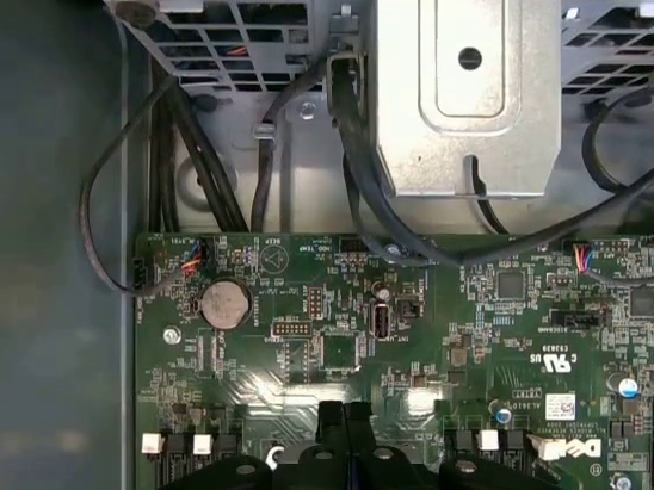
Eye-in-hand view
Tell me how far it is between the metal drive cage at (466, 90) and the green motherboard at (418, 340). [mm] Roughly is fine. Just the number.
117

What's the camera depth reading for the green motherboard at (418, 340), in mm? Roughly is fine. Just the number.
205

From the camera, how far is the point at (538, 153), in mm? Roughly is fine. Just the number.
123

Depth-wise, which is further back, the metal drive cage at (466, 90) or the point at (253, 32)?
point at (253, 32)

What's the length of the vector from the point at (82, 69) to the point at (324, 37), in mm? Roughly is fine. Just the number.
85

